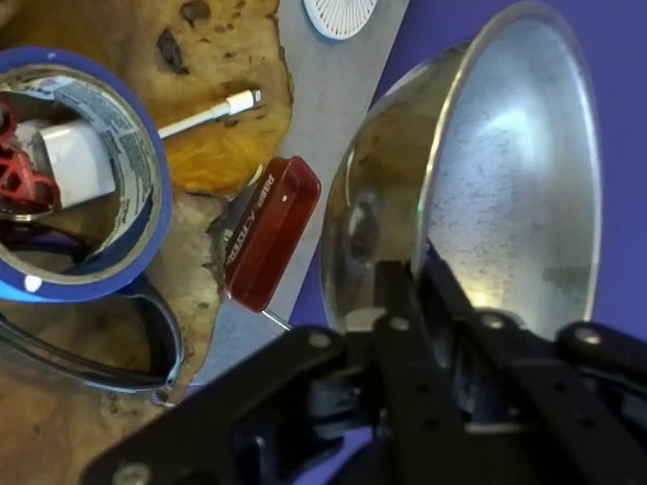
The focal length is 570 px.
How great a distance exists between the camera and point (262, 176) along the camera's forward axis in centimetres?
39.6

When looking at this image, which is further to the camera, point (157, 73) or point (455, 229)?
point (157, 73)

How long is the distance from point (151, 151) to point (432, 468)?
0.211 m

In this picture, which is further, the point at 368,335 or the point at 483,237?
the point at 483,237

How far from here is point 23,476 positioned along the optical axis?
290 mm

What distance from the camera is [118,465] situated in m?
0.086

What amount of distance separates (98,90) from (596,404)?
21.8 cm

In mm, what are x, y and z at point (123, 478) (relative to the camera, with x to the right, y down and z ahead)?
(-29, 34, 83)

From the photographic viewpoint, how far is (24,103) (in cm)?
23.9

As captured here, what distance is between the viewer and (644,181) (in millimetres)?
456

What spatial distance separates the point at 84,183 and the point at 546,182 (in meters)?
0.207

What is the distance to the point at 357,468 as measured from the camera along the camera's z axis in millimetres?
89

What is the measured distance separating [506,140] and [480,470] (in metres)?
0.192

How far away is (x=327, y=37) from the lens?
41.0cm

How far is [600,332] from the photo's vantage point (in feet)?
0.401

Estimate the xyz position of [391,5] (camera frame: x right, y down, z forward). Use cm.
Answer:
(5.7, -20.0, 48.2)
